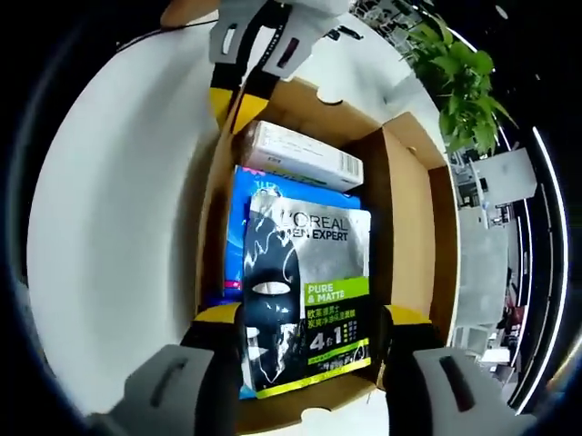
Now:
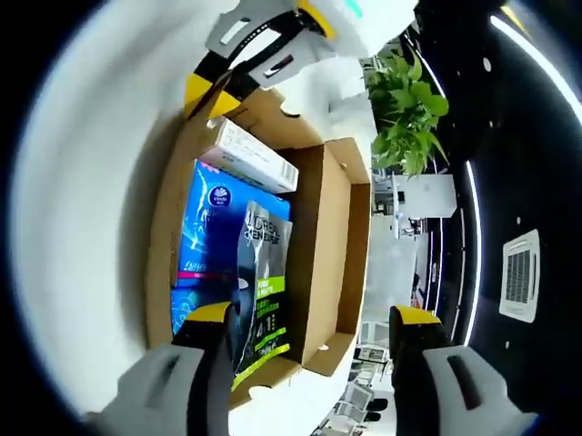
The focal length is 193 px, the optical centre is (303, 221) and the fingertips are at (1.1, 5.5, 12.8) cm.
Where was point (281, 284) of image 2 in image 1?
[361, 288]
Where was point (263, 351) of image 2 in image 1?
[326, 365]
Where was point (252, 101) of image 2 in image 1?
[286, 99]
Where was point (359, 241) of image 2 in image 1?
[448, 234]
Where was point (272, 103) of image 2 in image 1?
[306, 95]
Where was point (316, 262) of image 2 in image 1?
[396, 259]
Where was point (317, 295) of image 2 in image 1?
[402, 299]
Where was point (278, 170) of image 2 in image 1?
[336, 163]
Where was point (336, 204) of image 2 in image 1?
[412, 193]
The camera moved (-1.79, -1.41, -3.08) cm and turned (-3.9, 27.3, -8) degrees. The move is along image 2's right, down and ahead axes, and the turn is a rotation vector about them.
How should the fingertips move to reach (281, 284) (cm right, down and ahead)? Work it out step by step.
Same point in image 1: (361, 288)
Lens distortion: too large to triangulate
Estimated depth ≈ 20.4 cm
Right of the camera ≈ -2.5 cm
Down from the camera ≈ 7.0 cm
Offset = (right, down, depth) - fingertips = (-2.5, 7.0, 20.4) - (1.1, 5.5, 12.8) = (-3.6, 1.5, 7.6) cm
If I closed now, would that point be between the fingertips? no
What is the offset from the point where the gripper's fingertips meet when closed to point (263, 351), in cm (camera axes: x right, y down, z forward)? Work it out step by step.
Same point in image 1: (326, 365)
Lens distortion: too large to triangulate
Estimated depth ≈ 16.5 cm
Right of the camera ≈ -4.2 cm
Down from the camera ≈ 13.5 cm
Offset = (right, down, depth) - fingertips = (-4.2, 13.5, 16.5) - (1.1, 5.5, 12.8) = (-5.3, 8.0, 3.7) cm
If I closed now, would that point be between the fingertips? no
